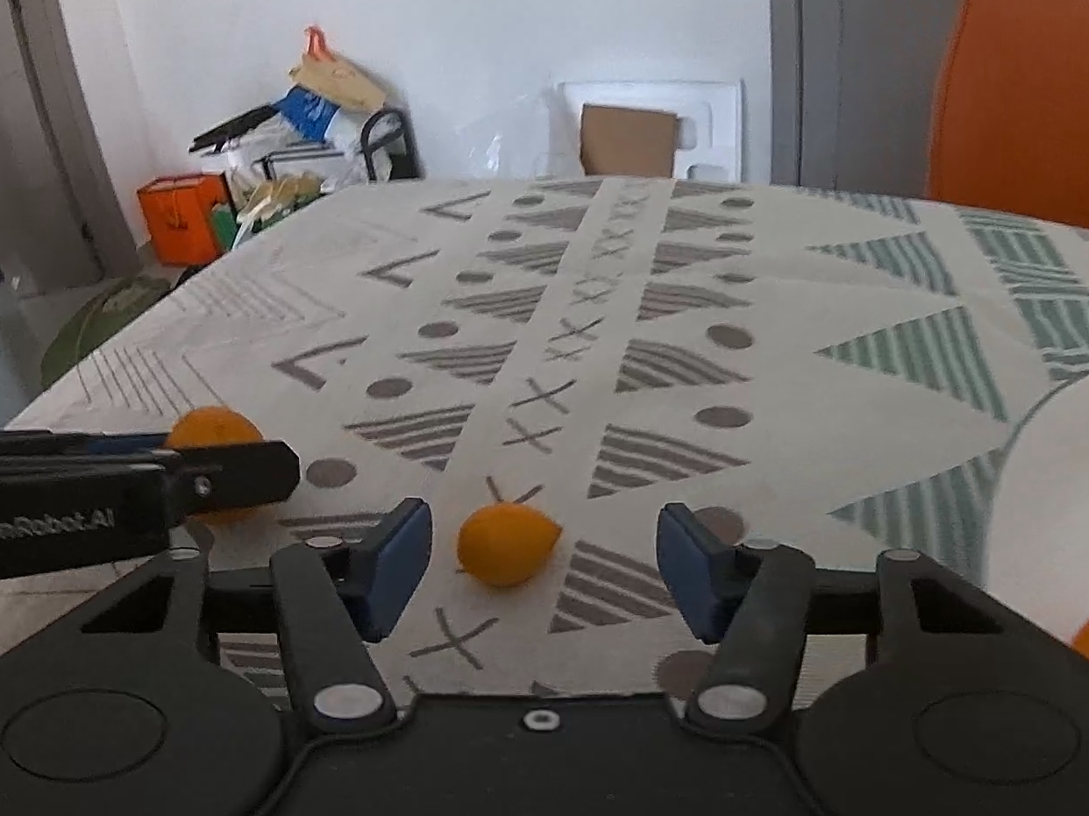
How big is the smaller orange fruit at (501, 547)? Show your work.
True span ≈ 2.6 cm
Edges: (480, 583), (529, 505)
Span in pixels = √((529 − 480)² + (583 − 505)²) = 92 px
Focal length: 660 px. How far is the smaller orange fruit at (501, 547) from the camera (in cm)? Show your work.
Distance = focal length × true span ÷ span in pixels = 660 × 2.6 ÷ 92 = 18.7 cm
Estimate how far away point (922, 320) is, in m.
0.244
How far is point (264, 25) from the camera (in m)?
1.720
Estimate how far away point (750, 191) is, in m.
0.372
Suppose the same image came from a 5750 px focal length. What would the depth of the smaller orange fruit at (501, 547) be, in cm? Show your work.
Distance = focal length × true span ÷ span in pixels = 5750 × 2.6 ÷ 92 = 162.5 cm
